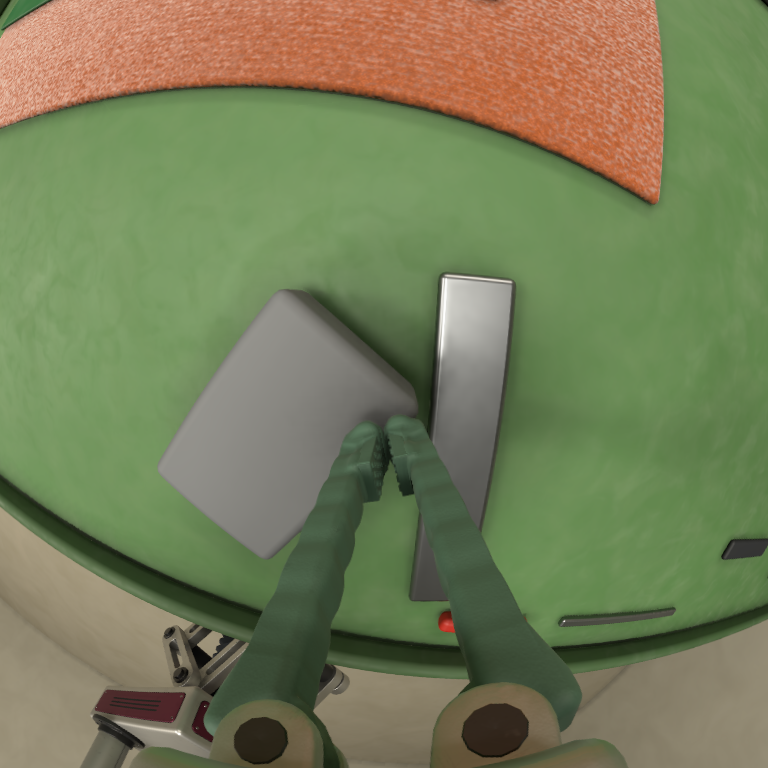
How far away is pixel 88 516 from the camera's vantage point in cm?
26.9

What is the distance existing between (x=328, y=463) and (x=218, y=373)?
0.078 m

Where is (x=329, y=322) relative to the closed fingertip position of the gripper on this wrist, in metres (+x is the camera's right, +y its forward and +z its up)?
(-0.030, 0.013, 0.061)

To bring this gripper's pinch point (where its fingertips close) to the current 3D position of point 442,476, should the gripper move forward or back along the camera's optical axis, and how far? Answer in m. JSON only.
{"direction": "back", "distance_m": 0.057}

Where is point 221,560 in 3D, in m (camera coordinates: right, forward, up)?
(-0.144, 0.271, -0.156)

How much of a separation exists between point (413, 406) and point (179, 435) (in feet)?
0.455

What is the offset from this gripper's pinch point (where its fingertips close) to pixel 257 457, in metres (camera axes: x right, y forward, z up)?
(-0.072, 0.020, -0.012)

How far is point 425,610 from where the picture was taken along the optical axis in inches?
11.01

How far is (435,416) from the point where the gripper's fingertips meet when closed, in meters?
0.063

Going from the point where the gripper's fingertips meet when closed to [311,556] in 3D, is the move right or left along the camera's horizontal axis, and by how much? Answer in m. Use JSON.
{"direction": "left", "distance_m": 0.020}

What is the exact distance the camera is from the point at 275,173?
200mm

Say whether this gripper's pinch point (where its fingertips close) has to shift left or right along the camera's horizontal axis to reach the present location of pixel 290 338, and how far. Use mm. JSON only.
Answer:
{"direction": "left", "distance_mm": 48}

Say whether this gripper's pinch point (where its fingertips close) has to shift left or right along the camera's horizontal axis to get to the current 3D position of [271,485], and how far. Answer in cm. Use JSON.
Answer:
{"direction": "left", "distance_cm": 6.6}

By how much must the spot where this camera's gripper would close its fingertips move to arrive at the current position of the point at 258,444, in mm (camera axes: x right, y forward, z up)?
(-71, 18, -5)

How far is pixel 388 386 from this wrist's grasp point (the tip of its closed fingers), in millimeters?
30

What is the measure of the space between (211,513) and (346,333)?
0.142m

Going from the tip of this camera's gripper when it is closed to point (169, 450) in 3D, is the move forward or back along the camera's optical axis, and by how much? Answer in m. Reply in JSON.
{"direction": "forward", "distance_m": 0.022}

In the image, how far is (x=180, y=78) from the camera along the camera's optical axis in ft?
0.554

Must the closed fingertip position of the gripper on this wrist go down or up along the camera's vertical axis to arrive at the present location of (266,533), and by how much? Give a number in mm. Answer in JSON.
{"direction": "down", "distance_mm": 64}

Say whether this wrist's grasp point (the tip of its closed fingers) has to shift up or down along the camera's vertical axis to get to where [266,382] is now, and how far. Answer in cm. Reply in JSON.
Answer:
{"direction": "up", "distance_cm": 3.0}
